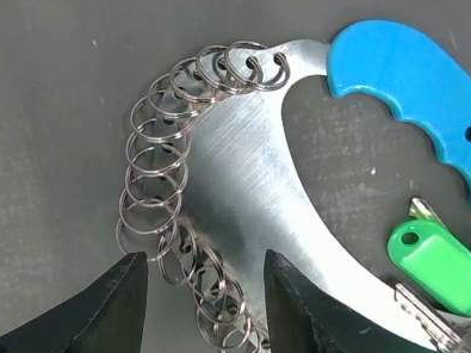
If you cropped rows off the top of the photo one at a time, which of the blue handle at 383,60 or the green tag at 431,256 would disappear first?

the blue handle

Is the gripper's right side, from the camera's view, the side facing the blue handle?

yes

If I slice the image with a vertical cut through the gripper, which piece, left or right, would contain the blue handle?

right

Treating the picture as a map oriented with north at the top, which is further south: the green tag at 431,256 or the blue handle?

the green tag

